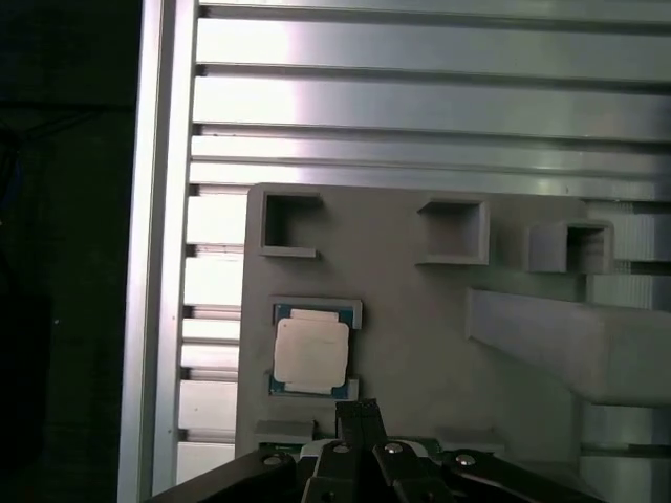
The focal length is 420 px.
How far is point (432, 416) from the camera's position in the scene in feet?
0.857

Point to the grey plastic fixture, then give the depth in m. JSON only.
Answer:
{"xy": [420, 324], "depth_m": 0.263}

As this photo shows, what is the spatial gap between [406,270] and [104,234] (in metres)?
1.077

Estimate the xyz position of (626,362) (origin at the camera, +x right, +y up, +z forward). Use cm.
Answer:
(8.7, -3.2, 12.3)

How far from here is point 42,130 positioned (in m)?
1.048

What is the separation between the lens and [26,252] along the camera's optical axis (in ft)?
3.654

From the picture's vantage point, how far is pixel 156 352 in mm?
272

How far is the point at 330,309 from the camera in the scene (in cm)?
25.3

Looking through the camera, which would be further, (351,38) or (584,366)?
(351,38)

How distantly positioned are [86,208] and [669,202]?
1226 mm

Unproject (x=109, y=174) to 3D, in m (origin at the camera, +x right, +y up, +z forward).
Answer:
(-0.603, 0.219, 1.112)

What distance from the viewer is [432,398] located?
0.858ft

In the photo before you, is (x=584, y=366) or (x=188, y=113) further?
(x=188, y=113)

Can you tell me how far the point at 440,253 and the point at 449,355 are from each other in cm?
6.5

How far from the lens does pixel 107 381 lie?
110.3cm

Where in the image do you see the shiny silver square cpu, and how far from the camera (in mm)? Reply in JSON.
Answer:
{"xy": [310, 353], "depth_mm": 247}

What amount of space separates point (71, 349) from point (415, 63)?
3.890 feet

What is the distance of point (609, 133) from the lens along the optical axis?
27.2cm
